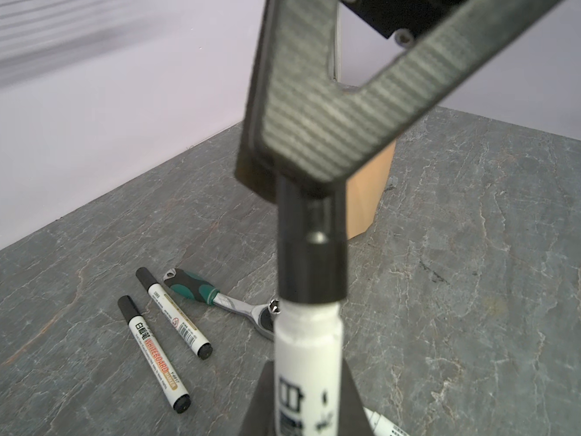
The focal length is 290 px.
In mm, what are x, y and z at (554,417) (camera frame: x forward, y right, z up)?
(209, 190, -134)

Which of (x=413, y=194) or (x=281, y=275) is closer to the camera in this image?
(x=281, y=275)

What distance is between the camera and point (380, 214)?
37.1 cm

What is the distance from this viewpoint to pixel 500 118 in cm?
51.8

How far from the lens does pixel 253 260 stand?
344 millimetres

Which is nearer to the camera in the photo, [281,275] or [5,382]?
[281,275]

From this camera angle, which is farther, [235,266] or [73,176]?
[73,176]

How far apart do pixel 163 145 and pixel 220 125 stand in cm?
12.2

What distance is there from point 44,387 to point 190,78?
464mm

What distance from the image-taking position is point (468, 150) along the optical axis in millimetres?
444

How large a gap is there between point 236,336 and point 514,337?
24.6cm

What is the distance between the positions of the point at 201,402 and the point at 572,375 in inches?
11.60

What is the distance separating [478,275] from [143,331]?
1.099 ft

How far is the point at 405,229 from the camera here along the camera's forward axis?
349 mm

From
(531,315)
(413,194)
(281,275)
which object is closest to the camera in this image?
(281,275)

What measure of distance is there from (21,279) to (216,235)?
241 mm

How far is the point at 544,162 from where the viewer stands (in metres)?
0.403

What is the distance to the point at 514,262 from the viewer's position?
30.0 centimetres

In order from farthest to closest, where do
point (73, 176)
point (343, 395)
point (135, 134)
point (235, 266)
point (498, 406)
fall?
point (135, 134) > point (73, 176) > point (235, 266) > point (498, 406) > point (343, 395)

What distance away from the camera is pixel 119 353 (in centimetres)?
28.7

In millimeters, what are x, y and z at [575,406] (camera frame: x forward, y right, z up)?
(212, 208, -129)

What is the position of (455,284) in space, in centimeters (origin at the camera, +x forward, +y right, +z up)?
(29.2, 16.6, -6.2)

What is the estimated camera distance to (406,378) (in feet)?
0.785
